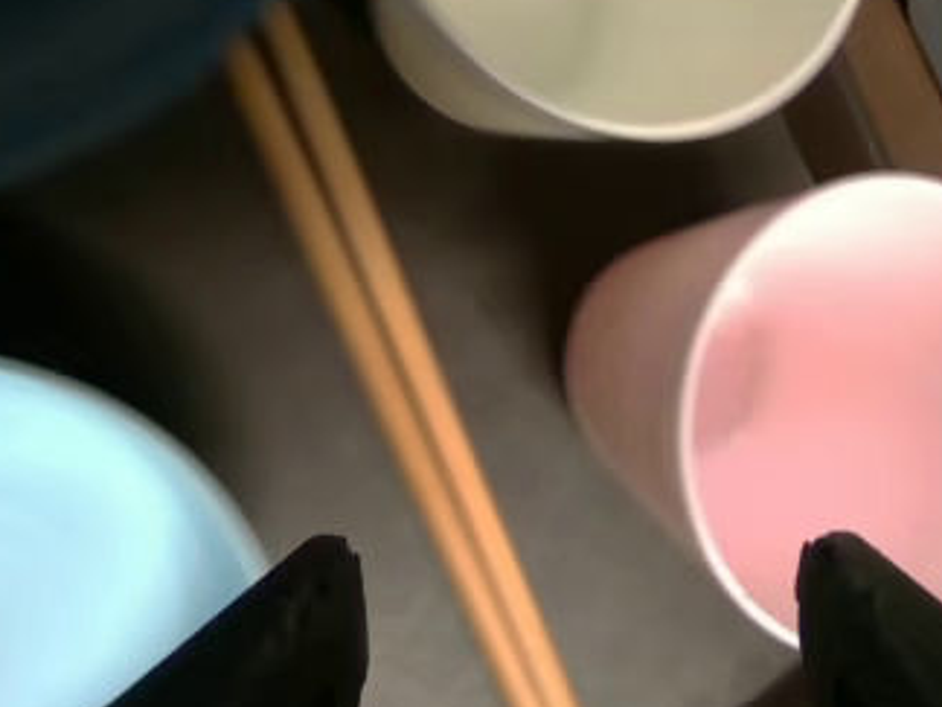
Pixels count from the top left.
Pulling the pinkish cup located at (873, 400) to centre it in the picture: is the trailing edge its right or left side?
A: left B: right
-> B
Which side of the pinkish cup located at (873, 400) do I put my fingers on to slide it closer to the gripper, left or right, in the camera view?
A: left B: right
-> B
